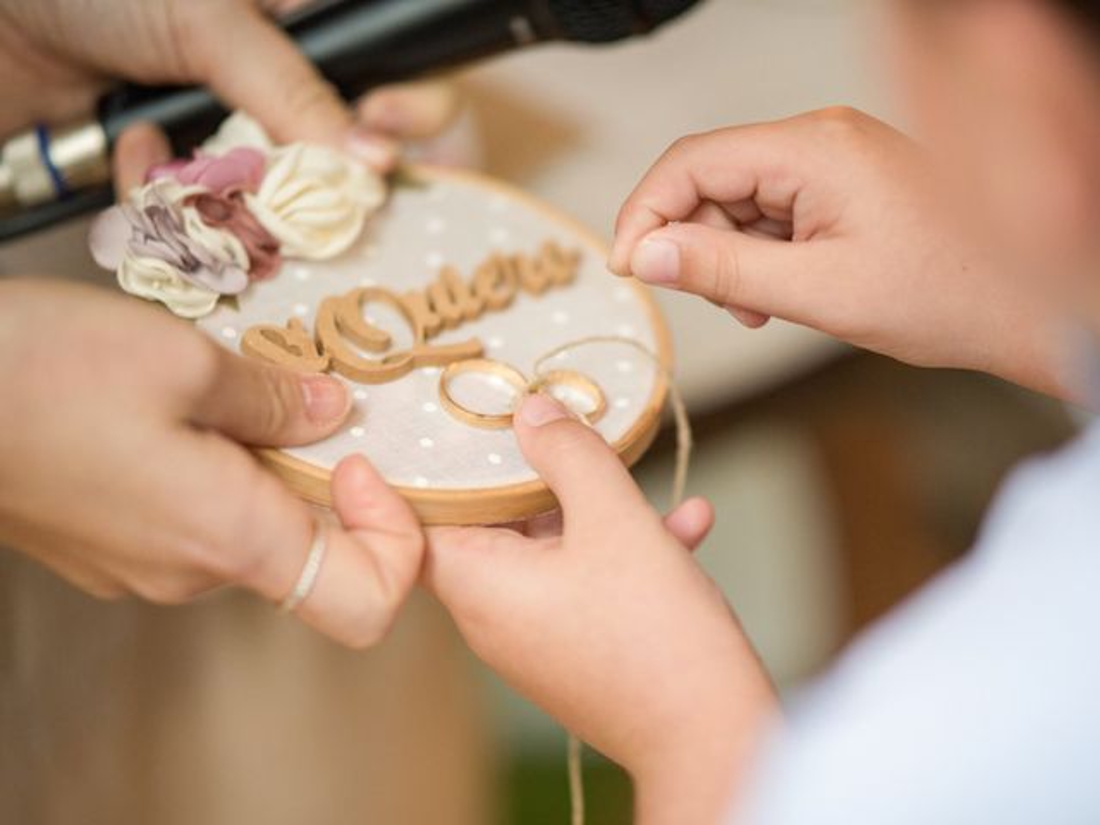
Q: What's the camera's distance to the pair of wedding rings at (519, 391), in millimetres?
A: 431 millimetres
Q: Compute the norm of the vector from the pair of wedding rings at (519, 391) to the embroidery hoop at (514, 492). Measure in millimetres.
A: 33 millimetres
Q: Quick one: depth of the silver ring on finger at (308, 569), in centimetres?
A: 39.1 centimetres
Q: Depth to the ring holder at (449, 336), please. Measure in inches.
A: 17.4 inches
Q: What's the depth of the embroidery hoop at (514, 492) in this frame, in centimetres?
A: 40.7 centimetres
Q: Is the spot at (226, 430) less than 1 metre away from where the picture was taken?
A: Yes
